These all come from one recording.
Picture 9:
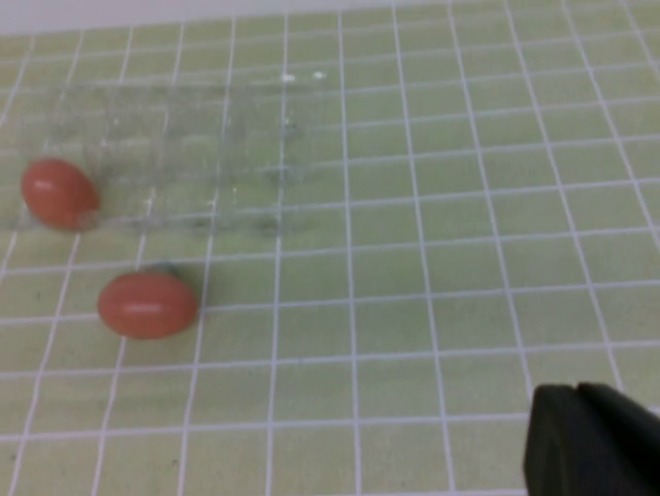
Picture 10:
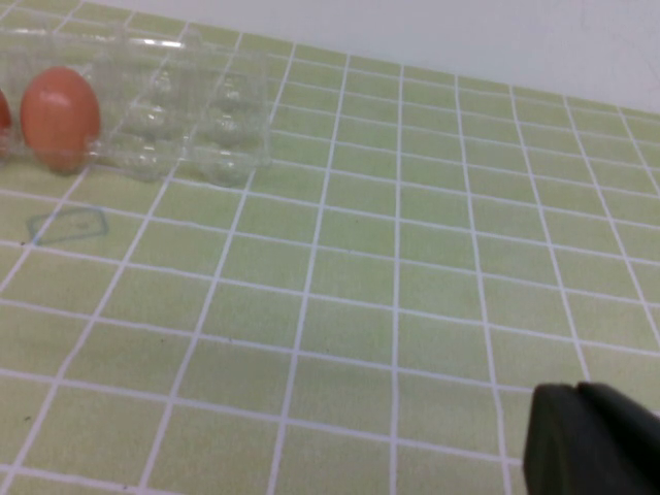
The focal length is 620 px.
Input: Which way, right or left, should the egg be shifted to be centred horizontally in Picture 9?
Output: Right.
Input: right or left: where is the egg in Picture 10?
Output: Left.
